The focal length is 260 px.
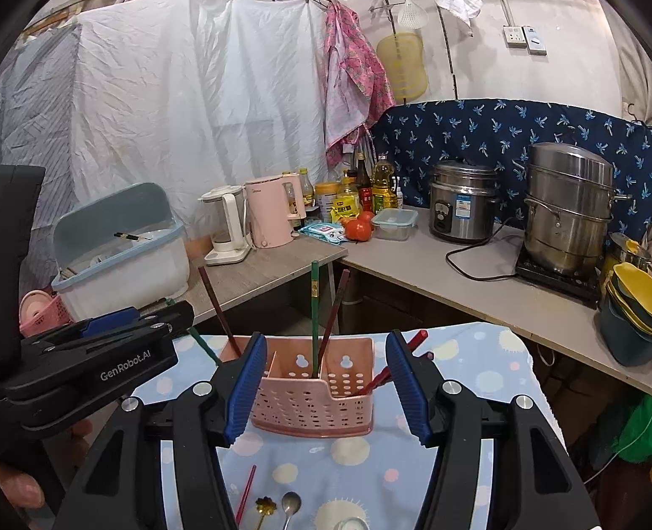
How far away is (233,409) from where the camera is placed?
6.8 centimetres

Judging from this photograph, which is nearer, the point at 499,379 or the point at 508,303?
the point at 499,379

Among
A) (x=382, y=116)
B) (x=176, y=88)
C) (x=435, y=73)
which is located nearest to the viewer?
(x=176, y=88)

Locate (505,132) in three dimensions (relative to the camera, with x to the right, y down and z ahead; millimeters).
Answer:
(679, -512, 726)

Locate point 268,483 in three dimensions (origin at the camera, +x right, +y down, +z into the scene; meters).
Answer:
(-0.077, 0.292, 0.252)

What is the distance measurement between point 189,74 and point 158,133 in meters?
0.233

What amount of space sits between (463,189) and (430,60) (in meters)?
0.756

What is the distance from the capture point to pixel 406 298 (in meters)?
0.813

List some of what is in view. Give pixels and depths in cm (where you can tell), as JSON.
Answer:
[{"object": "gold flower spoon", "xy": [265, 506]}, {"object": "red chopstick", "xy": [246, 496]}, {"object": "silver spoon", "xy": [291, 504]}, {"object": "pink perforated utensil holder", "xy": [314, 401], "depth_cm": 27.4}]

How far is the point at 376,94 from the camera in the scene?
105.4 centimetres

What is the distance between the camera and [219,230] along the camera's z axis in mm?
853

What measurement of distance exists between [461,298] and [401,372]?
53.4 cm

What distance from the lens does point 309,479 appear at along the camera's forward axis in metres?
0.257

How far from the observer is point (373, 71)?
99.1 cm

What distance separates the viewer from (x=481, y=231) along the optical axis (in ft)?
2.505

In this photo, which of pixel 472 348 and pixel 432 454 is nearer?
pixel 432 454

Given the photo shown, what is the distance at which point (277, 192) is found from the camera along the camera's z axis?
813 millimetres

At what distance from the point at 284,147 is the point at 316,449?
1.038 metres
